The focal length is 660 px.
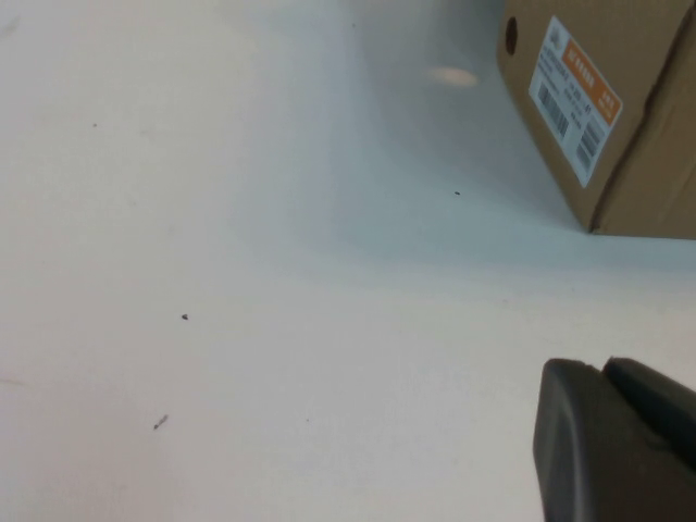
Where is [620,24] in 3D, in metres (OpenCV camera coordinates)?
(0.133, -0.121, 0.320)

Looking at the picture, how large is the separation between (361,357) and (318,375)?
2.1 centimetres

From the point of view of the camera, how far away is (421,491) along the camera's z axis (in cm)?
22.8

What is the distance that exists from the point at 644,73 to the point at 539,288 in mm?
107

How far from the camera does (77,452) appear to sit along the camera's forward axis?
8.83 inches

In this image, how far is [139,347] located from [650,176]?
249mm

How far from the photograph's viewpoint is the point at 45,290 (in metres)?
0.276

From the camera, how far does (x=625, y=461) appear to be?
0.255 feet

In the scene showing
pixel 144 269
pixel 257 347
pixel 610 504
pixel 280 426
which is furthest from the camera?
pixel 144 269

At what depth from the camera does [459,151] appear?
39.5 cm

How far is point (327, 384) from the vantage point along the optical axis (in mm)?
257

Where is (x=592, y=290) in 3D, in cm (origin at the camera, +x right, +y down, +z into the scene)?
(11.8, 0.7, 31.6)

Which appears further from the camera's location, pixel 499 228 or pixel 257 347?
pixel 499 228

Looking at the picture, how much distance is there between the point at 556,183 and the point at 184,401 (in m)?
0.248

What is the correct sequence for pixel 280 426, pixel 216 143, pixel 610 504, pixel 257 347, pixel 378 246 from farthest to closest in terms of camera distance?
pixel 216 143 > pixel 378 246 > pixel 257 347 > pixel 280 426 > pixel 610 504

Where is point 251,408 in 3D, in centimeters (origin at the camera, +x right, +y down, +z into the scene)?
(-3.4, 4.9, 24.5)

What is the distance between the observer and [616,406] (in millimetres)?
92

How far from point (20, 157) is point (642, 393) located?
0.330 metres

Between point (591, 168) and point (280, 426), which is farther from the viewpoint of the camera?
point (591, 168)

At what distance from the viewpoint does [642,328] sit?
0.301 metres

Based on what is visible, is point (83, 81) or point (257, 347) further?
point (83, 81)

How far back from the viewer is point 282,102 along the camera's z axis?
0.414 m

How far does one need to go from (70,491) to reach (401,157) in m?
0.250
